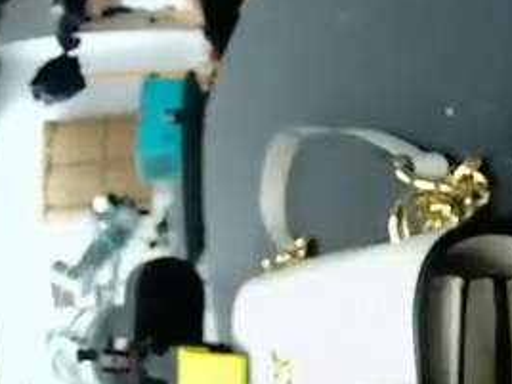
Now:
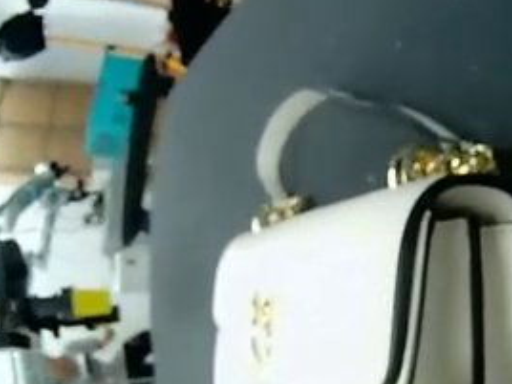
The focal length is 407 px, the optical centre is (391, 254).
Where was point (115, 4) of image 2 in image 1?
[149, 33]
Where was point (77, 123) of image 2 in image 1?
[128, 152]
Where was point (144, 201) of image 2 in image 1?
[203, 216]
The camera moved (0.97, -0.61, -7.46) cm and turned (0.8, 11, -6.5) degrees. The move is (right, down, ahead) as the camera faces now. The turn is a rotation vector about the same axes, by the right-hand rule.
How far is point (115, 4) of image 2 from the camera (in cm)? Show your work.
In image 1: (149, 33)
Lens distortion: too large to triangulate
Depth by eye ~ 222.2 cm
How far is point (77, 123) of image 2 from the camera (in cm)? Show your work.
In image 1: (128, 152)
Lens distortion: too large to triangulate
Depth by eye ~ 226.0 cm
